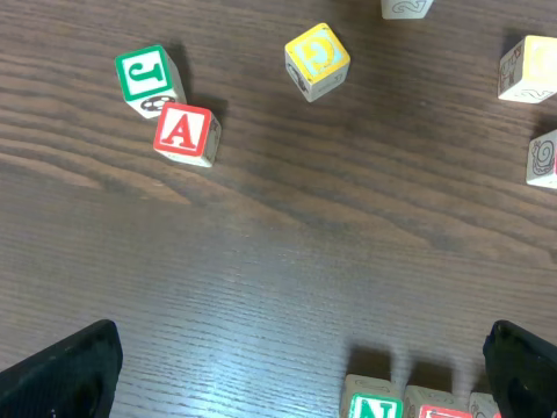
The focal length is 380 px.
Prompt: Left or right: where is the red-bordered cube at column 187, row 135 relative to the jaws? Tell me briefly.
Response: Left!

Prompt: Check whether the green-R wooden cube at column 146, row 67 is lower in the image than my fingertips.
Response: No.

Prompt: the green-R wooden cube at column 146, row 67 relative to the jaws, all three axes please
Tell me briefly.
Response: Move the gripper 9.2 cm to the left, 5.0 cm up and 17.0 cm forward.

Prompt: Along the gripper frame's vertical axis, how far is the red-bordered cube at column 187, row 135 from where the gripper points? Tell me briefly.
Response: Moving 1.4 cm up aligns it.

